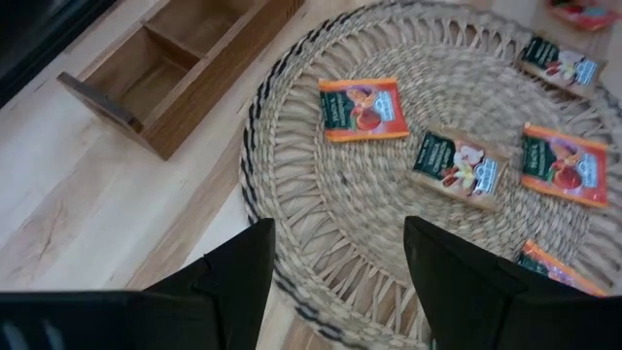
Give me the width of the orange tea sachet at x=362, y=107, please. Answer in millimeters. 72
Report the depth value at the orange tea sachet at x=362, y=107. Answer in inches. 11.3
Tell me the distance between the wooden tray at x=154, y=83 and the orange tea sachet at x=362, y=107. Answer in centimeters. 19.3
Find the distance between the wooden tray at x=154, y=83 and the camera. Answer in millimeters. 290
